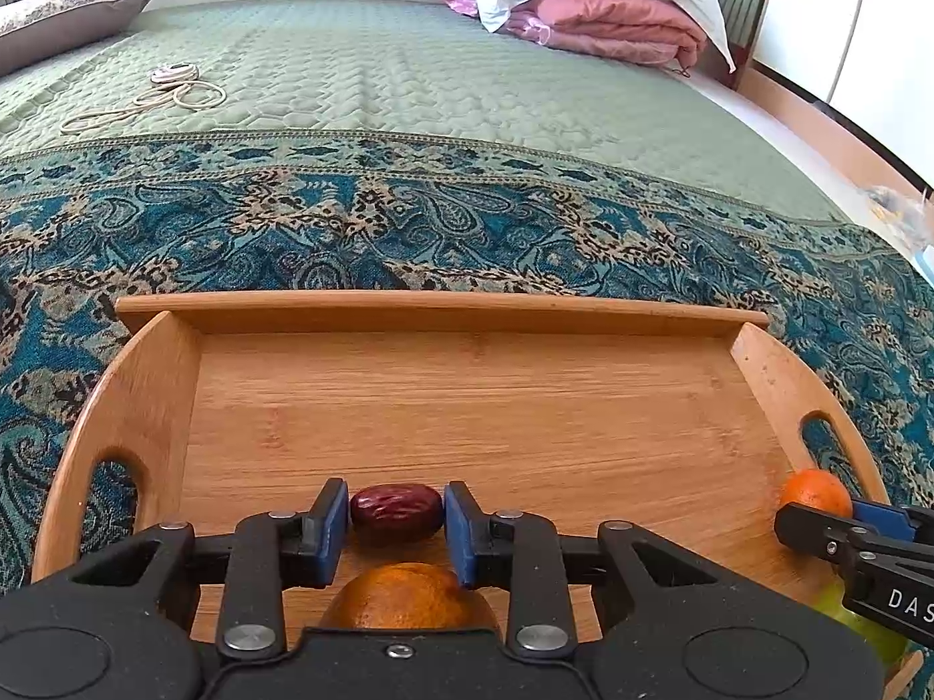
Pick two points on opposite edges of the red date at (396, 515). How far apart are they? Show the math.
True size ≈ 1.8 cm
Opposite edges: (395, 484), (398, 542)
Size in pixels = √((398 - 395)² + (542 - 484)²) = 58 px
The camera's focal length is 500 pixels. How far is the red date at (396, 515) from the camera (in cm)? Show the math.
Depth = focal length · true size / size in pixels = 500 · 1.8 / 58 = 15.5 cm
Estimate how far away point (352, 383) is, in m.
0.21
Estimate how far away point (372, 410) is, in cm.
20.4
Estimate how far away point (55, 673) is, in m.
0.04
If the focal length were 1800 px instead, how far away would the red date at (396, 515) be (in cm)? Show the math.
Depth = focal length · true size / size in pixels = 1800 · 1.8 / 58 = 55.9 cm
